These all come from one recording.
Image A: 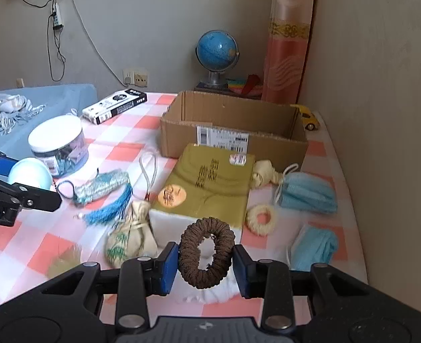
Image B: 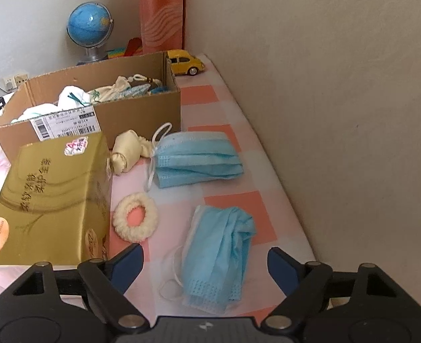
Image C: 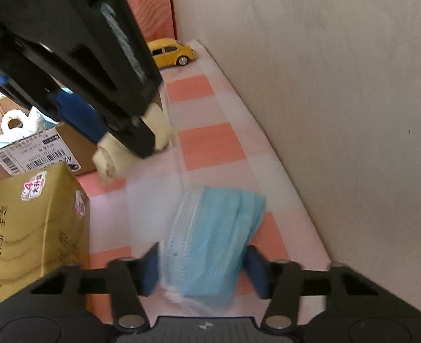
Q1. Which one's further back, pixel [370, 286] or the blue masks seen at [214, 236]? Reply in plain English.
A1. Of the pair pixel [370, 286] and the blue masks seen at [214, 236], the one farther out is the blue masks seen at [214, 236].

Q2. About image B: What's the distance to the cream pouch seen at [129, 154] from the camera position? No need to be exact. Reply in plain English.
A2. The depth at the cream pouch seen at [129, 154] is 10 inches.

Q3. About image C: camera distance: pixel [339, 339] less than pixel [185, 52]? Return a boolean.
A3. True

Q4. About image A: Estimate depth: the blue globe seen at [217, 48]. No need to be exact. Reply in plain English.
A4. The range from the camera to the blue globe seen at [217, 48] is 43 inches.

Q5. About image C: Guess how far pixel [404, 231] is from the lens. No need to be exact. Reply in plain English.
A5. Relative to the camera, pixel [404, 231] sits at a depth of 4 inches.

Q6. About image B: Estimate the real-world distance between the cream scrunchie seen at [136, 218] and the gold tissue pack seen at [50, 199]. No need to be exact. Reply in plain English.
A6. The cream scrunchie seen at [136, 218] and the gold tissue pack seen at [50, 199] are 3 inches apart.

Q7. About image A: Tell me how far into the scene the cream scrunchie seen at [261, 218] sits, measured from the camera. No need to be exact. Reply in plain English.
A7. Measured from the camera, the cream scrunchie seen at [261, 218] is 13 inches away.

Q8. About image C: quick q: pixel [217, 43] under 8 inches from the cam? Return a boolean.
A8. False

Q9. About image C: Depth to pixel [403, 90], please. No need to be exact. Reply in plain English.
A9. The camera sees pixel [403, 90] at a depth of 3 inches.

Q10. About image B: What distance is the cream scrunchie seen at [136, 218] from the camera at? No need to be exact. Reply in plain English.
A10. The cream scrunchie seen at [136, 218] sits 9 inches from the camera.

